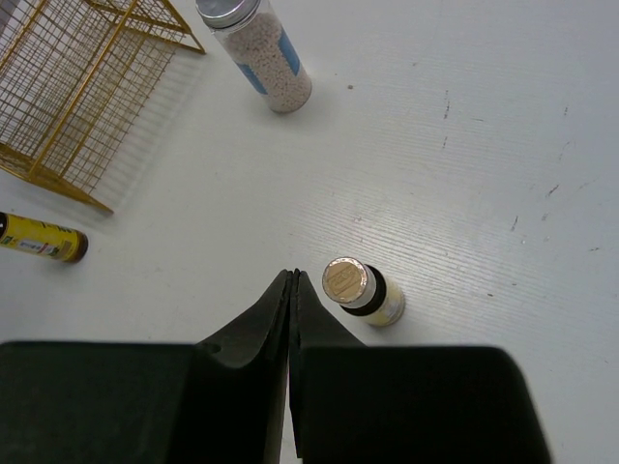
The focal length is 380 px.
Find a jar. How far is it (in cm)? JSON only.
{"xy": [259, 56], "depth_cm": 36.2}
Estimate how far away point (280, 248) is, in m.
0.41
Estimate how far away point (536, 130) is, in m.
0.35
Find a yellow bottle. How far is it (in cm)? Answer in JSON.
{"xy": [39, 238], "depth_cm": 44.3}
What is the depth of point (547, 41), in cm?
37.1
